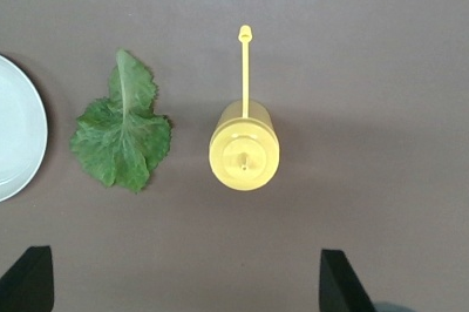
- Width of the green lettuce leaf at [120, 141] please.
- 112 millimetres
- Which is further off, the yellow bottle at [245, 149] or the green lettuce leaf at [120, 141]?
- The green lettuce leaf
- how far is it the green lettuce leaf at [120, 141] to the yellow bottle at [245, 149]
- 217 millimetres
